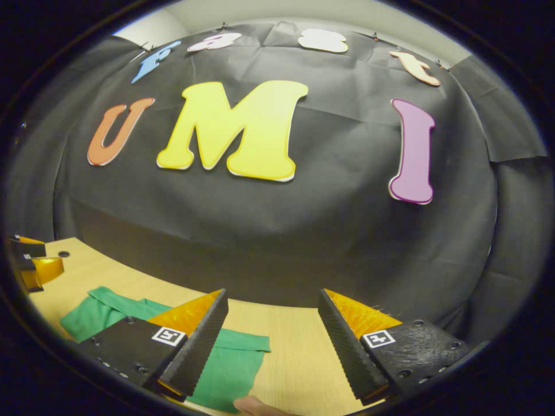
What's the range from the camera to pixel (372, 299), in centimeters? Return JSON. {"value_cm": 42.5}
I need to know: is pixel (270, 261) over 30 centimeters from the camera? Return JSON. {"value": true}
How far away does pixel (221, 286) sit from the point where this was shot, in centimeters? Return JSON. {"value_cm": 41.9}
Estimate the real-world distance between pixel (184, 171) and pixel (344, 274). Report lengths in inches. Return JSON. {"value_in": 19.1}
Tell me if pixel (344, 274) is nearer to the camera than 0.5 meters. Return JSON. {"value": true}
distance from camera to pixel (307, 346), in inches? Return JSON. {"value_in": 11.0}
